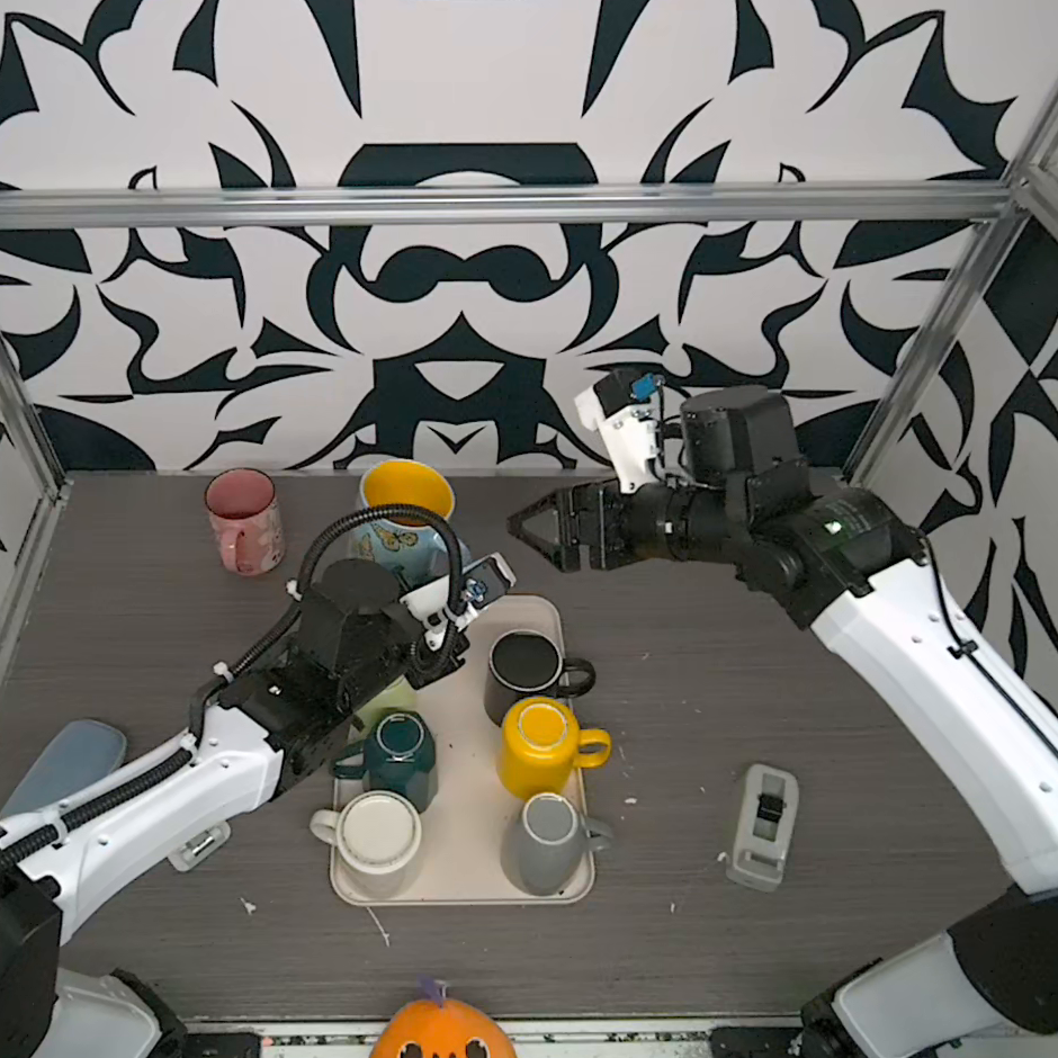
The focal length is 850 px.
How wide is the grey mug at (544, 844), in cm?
10.7
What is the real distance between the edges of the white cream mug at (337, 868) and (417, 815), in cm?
8.9
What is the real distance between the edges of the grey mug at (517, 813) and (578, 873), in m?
0.101
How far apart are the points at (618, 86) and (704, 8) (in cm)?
9.9
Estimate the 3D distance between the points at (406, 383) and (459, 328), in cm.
10.8
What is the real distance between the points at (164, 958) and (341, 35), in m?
0.932
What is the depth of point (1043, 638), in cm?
91.7
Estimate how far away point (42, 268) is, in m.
1.019
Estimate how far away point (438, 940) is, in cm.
83.3
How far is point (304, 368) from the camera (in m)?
1.144
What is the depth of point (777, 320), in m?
1.091
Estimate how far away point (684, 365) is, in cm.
115.2
